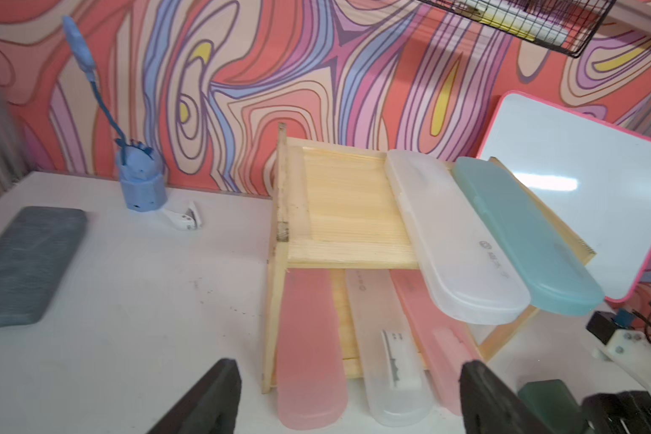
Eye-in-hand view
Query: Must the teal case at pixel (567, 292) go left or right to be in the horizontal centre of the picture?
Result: left
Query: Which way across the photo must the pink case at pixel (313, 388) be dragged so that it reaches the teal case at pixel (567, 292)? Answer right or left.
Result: right
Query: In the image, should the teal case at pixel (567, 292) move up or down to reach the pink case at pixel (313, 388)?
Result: down
